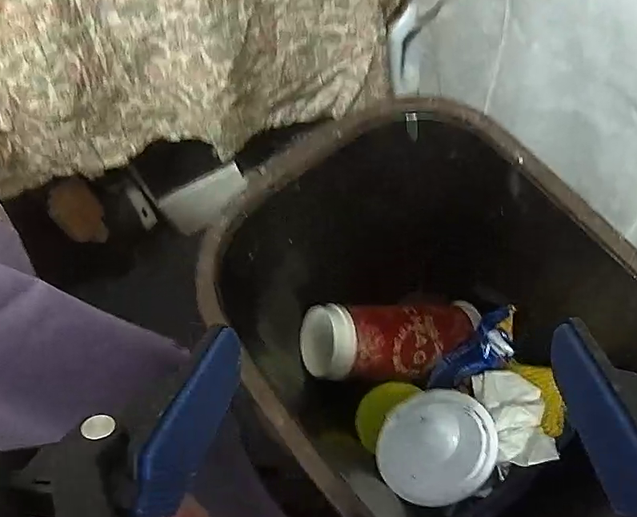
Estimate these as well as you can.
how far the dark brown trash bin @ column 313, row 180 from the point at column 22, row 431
They're about 228 millimeters apart.
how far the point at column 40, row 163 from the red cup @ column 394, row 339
They're about 523 millimeters apart.
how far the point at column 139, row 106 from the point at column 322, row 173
They're about 396 millimeters apart.
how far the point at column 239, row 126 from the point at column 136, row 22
They're about 210 millimeters apart.
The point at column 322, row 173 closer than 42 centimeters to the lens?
Yes
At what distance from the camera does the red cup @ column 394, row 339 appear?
Its depth is about 410 millimeters.
